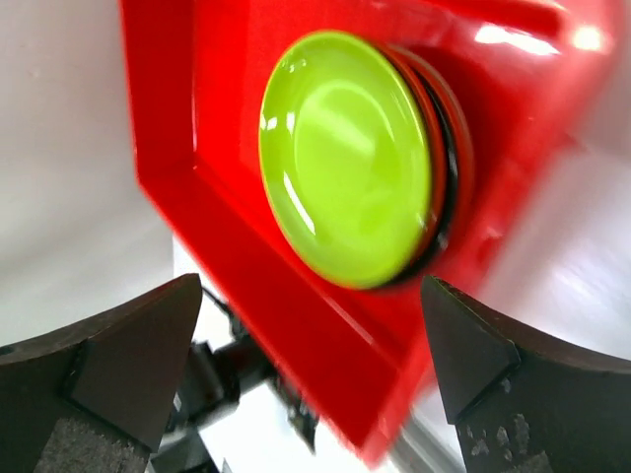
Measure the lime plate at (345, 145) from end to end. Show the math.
Real span ≈ 14.7 cm
Edge pixels: (345, 33), (345, 286)
Span in pixels = 286 − 33 = 253 px
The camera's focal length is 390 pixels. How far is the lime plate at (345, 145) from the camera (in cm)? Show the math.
Distance = focal length × real span / span in pixels = 390 × 14.7 / 253 = 22.7 cm
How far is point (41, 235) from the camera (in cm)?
52.4
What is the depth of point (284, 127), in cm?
26.8
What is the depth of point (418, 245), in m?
0.20
